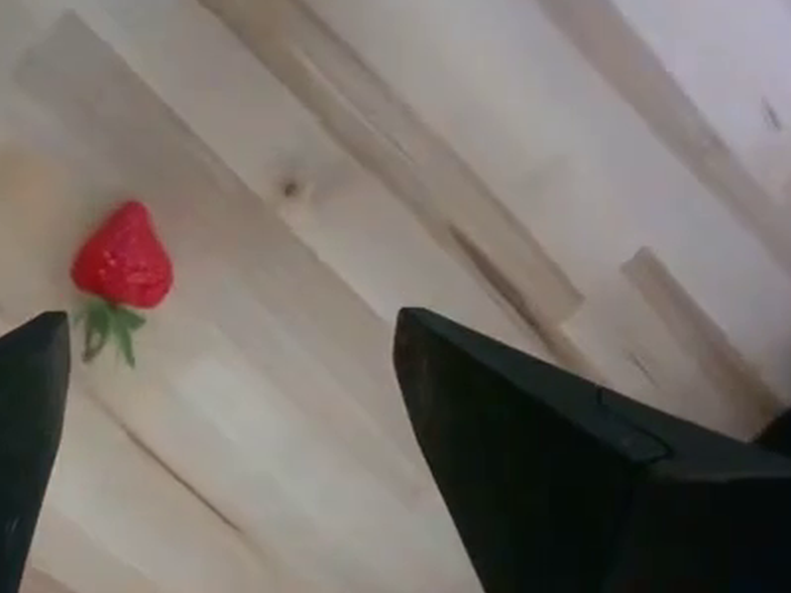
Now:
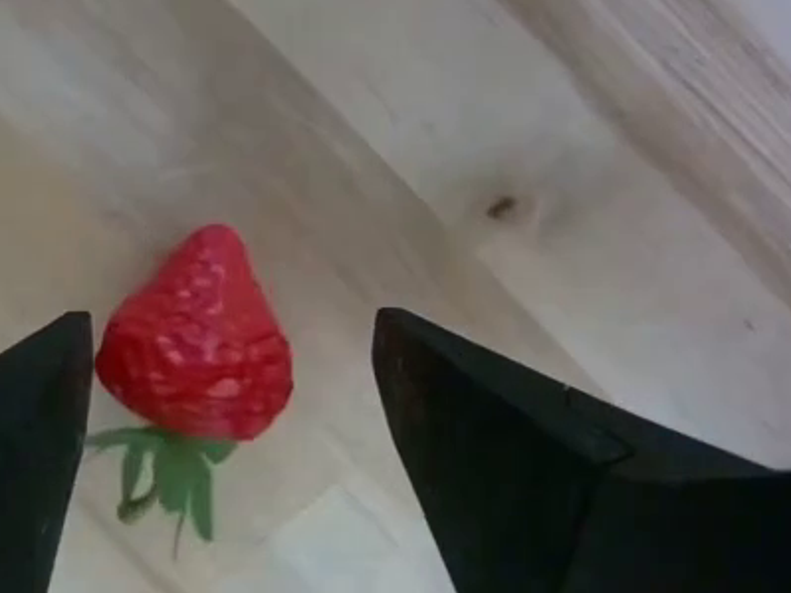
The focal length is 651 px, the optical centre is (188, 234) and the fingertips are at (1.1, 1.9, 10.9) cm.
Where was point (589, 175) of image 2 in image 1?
[335, 174]
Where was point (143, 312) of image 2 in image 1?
[97, 243]
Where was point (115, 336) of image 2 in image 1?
[90, 251]
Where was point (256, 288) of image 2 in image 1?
[159, 230]
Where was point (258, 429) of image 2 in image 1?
[155, 301]
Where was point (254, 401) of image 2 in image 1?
[152, 286]
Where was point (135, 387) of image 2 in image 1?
[92, 279]
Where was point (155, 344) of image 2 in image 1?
[102, 257]
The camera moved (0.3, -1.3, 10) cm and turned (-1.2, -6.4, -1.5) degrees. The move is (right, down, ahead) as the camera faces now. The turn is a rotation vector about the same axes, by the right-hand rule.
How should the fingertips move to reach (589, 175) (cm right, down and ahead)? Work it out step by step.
Same point in image 1: (335, 174)
Lens distortion: small
Corrected for the turn = (335, 174) rotated by (1.2, 6.4, 1.5) degrees = (416, 163)
Disparity in x = 416 - 589 = -173 px
Pixels from centre = 416 - 188 = 228 px
Depth = (focal length · move right - pixels from centre · move ahead) / disparity = (651 · 0.3 - 228 · 10) / (-173) = (195.3 - 2280) / (-173) = -2084.7 / (-173) = 12.1 cm
Right of the camera = (x - centre x) · depth / focal length = (589 - 188) · 12.1 / 651 = 7.5 cm
Down from the camera = (y - centre y) · depth / focal length = (175 - 234) · 12.1 / 651 = -1.1 cm
From the fingertips = (right, down, depth) - fingertips = (7.5, -1.1, 12.1) - (1.1, 1.9, 10.9) = (6.4, -3.0, 1.2) cm
Would the fingertips close on that exact spot? no
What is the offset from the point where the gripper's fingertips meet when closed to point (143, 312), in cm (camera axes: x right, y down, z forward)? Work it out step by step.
Same point in image 1: (97, 243)
Lens distortion: small
Corrected for the turn = (97, 243) rotated by (1.2, 6.4, 1.5) degrees = (170, 228)
Disparity in y = 228 - 312 = -84 px
Pixels from centre = 228 - 234 = -6 px
Depth = (focal length · move down - pixels from centre · move ahead) / disparity = (651 · (-1.3) - (-6) · 10) / (-84) = (-846.3 - (-60)) / (-84) = -786.3 / (-84) = 9.4 cm
Right of the camera = (x - centre x) · depth / focal length = (143 - 188) · 9.4 / 651 = -0.6 cm
Down from the camera = (y - centre y) · depth / focal length = (312 - 234) · 9.4 / 651 = 1.1 cm
From the fingertips = (right, down, depth) - fingertips = (-0.6, 1.1, 9.4) - (1.1, 1.9, 10.9) = (-1.7, -0.8, -1.5) cm
Would the fingertips close on that exact spot? maybe
